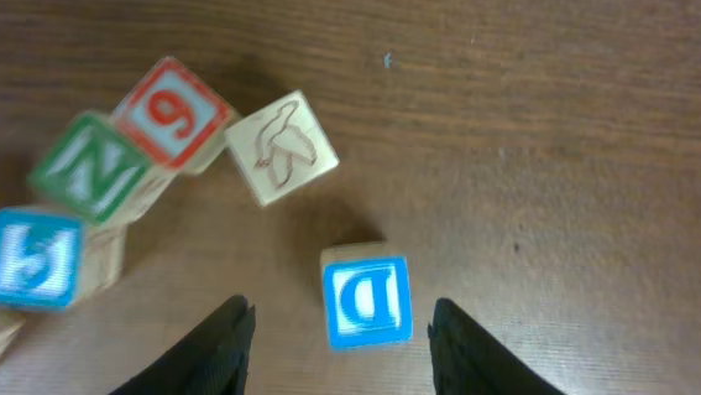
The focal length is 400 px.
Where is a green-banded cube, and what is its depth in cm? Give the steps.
Location: (93, 170)
Endpoints: (57, 142), (130, 203)
Size in pixels = sqrt((130 - 57)**2 + (203 - 142)**2) = 95 px
Actual size ~ 3.2 cm
Depth = focal length * actual size / size in pixels = 400 * 3.2 / 95 = 13.5 cm
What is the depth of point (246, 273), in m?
0.172
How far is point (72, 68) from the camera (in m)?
0.171
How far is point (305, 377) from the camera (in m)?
0.172
